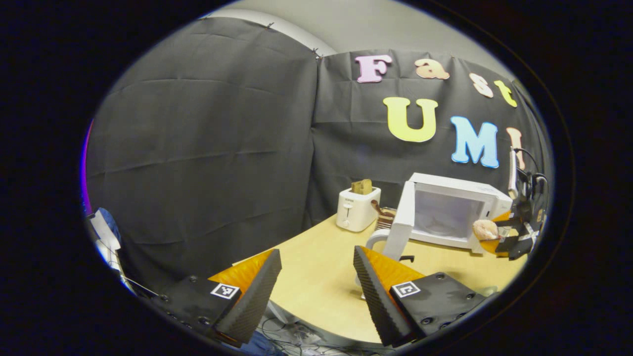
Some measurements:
For this photo, is the light wooden table at pixel (316, 277) or point (421, 244) closer to the camera?
the light wooden table at pixel (316, 277)
Point (261, 183) is it farther from camera than point (351, 119)?
no
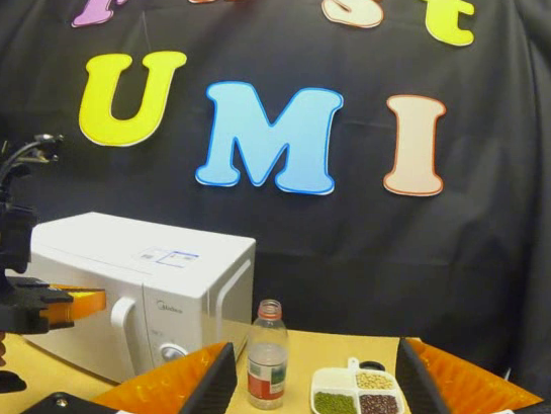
For this photo, is the microwave oven at pixel (144, 297) or point (353, 314) closer to the camera?
the microwave oven at pixel (144, 297)
Point (538, 350) is it farther from camera than the small bottle at pixel (267, 367)?
yes
